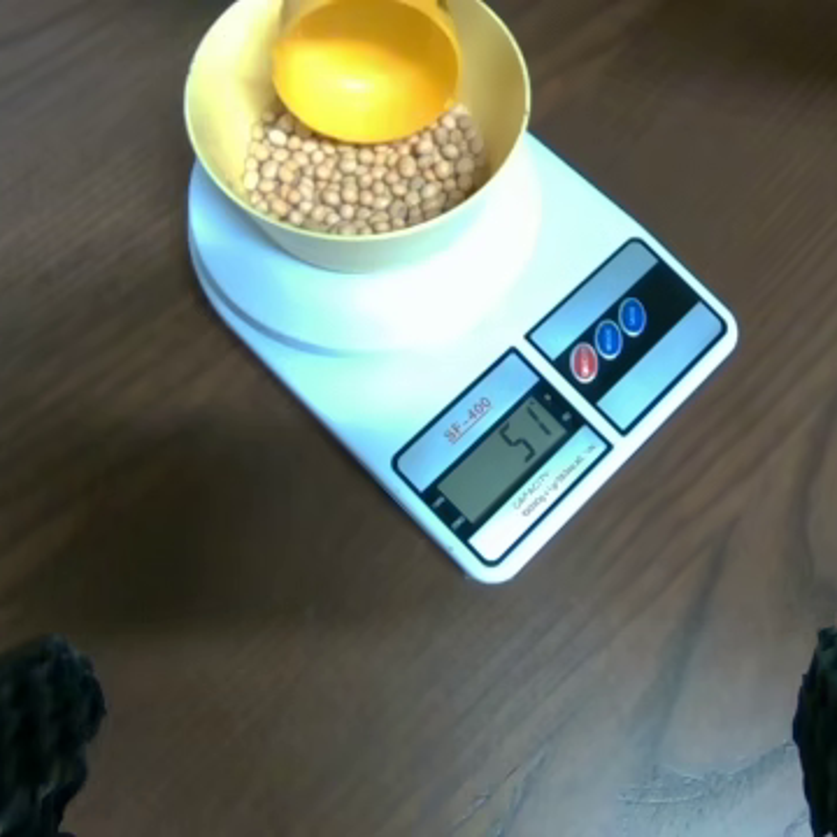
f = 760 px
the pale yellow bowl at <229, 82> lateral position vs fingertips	Left 8cm
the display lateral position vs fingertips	Right 3cm
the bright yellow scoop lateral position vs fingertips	Left 3cm
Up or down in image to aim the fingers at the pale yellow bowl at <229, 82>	Up
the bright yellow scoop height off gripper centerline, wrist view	Up 7cm
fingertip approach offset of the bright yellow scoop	22cm
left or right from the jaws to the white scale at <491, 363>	Right
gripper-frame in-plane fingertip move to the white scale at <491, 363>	Right 1cm, down 4cm
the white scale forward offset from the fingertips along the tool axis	20cm
